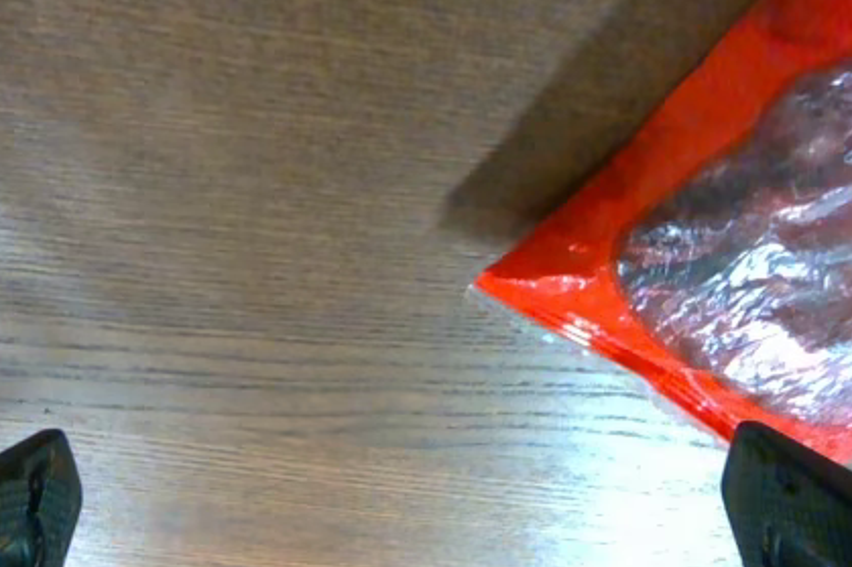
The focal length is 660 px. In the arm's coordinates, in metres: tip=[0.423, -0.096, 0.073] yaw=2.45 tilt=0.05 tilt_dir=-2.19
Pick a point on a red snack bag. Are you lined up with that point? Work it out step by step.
Red snack bag: pixel (796, 259)
Spot straight below the gripper: (404, 234)
Gap right in the image ≈ 0.084 m
Gap up in the image ≈ 0.007 m (measured parallel to the ground, though from here the point appears below the landing spot)
Image right, in the arm's axes = (cos(yaw), sin(yaw)) = (cos(2.45), sin(2.45)) = (-0.770, 0.638)
Image up, in the arm's axes = (-sin(yaw), cos(yaw)) = (-0.638, -0.770)
Move = gap right * image right + gap up * image up = 0.084 * (-0.770, 0.638) + 0.007 * (-0.638, -0.770) = (-0.069, 0.048) m
Target = tip + move = (0.423, -0.096) + (-0.069, 0.048) = (0.354, -0.048) m
Length of the move = sqrt((-0.069)^2 + 0.048^2) = 0.084 m
Lined up (within 0.02 m)? 0.084 >= 0.02, so no
